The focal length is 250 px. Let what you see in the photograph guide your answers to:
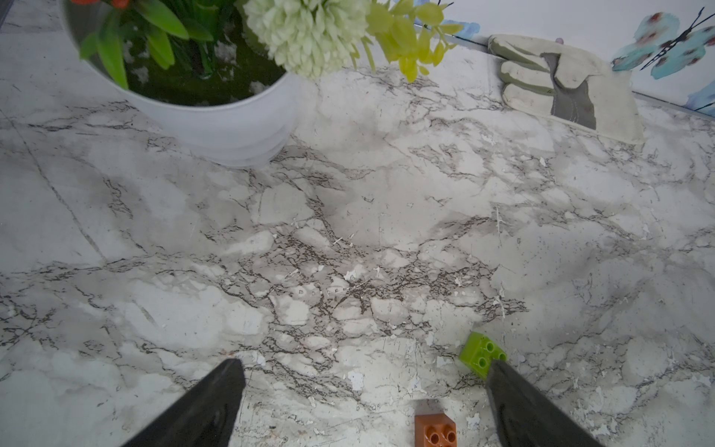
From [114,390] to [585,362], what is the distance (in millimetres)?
454

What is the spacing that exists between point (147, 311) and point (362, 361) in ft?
0.615

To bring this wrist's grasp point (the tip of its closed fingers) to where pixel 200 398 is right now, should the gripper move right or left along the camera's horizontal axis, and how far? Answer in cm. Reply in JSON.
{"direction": "left", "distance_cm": 4.9}

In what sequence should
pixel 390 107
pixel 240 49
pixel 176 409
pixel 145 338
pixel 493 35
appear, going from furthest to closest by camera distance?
pixel 493 35, pixel 390 107, pixel 145 338, pixel 240 49, pixel 176 409

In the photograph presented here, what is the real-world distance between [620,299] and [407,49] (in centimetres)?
38.3

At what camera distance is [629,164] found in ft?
1.193

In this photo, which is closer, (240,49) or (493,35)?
(240,49)

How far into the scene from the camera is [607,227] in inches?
13.03

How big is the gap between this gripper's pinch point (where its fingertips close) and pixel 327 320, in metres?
0.147

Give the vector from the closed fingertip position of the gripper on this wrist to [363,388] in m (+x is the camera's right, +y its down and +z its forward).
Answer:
(0.002, 0.088, 0.135)

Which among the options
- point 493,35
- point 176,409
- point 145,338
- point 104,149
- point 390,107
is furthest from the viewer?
point 493,35

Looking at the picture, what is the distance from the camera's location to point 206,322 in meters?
0.215

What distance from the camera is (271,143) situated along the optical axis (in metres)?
0.207

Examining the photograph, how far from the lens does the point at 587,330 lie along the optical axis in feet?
0.960

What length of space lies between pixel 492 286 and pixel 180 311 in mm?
306

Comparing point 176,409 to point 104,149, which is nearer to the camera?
point 176,409

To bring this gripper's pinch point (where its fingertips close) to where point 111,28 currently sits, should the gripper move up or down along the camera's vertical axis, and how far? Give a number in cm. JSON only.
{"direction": "up", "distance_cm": 13.0}

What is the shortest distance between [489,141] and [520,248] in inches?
5.10

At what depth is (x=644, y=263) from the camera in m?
0.331

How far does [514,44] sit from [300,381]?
472 mm

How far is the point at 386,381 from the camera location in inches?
9.28

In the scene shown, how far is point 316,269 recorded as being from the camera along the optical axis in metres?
0.243

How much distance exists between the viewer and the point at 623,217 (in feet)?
1.118

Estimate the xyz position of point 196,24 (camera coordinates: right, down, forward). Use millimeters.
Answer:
(-80, -93, 122)

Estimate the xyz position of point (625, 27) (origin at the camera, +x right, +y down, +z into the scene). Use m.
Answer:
(0.365, -0.260, 0.346)

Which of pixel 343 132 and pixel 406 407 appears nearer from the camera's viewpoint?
pixel 406 407

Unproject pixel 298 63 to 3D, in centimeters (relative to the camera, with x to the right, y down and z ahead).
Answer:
(-3.2, -7.8, 12.7)
